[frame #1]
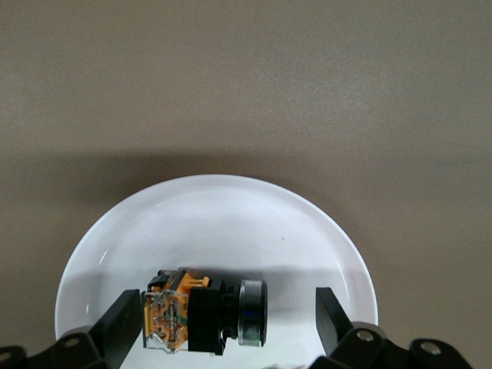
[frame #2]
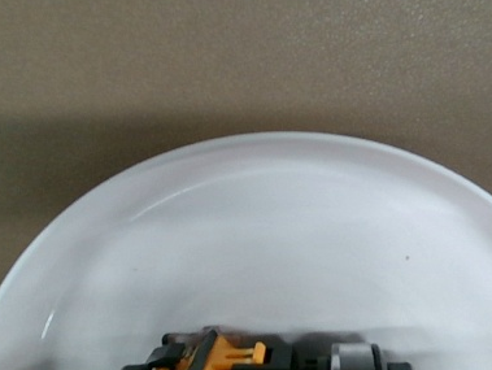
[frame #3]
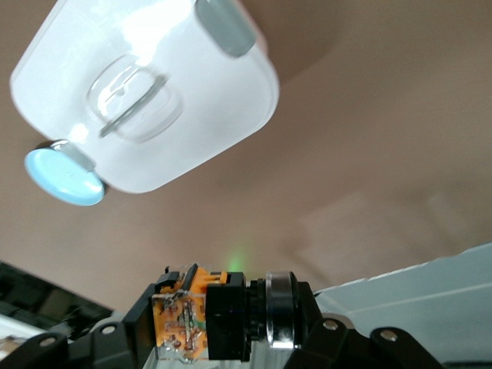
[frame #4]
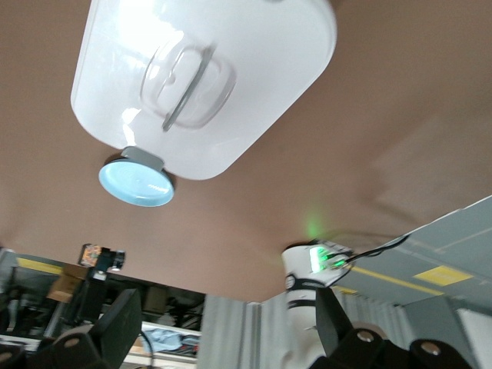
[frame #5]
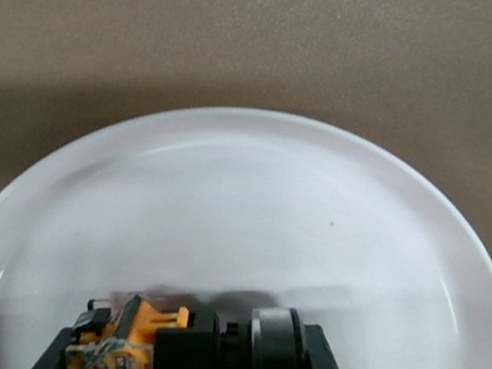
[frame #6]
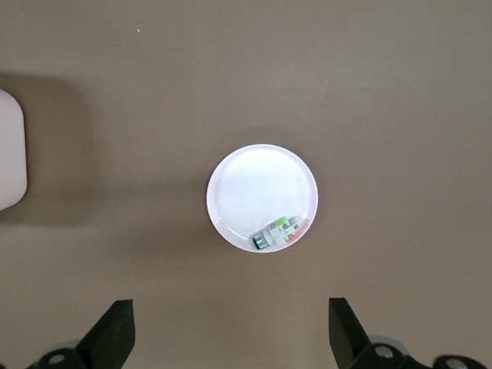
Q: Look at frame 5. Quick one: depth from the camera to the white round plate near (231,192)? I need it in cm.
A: The camera depth at the white round plate near (231,192) is 14.8 centimeters.
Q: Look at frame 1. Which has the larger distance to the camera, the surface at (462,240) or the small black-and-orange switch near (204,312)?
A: Checking the surface at (462,240) against the small black-and-orange switch near (204,312), the farther from the camera turns out to be the surface at (462,240).
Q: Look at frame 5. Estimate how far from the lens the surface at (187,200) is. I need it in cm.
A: The surface at (187,200) lies at roughly 14.8 centimeters from the camera.
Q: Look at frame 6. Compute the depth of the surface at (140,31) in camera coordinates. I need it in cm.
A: In camera coordinates, the surface at (140,31) has a depth of 52.7 centimeters.
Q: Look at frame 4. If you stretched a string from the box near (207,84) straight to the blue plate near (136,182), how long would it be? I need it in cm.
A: Taking depth into account, the box near (207,84) and the blue plate near (136,182) are 50.2 centimeters apart.
